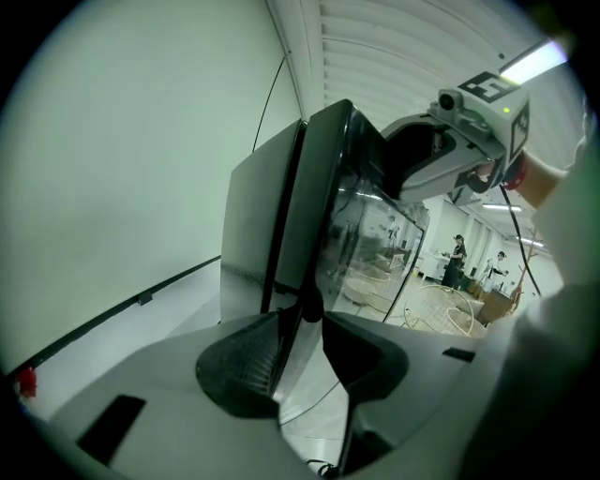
Input: Between the spot at column 328, row 279 and the spot at column 246, row 180, which is at greater depth?
Output: spot at column 246, row 180
Input: Between the spot at column 204, row 241 and the spot at column 265, row 157, which is at greater depth?
Output: spot at column 204, row 241
Input: Between the spot at column 242, row 320 and the spot at column 229, row 122, which is at greater depth?
Output: spot at column 229, row 122
Input: Distance of the spot at column 246, row 180 relative to the spot at column 229, row 122? (Unit: centimetres)
Output: 92.3
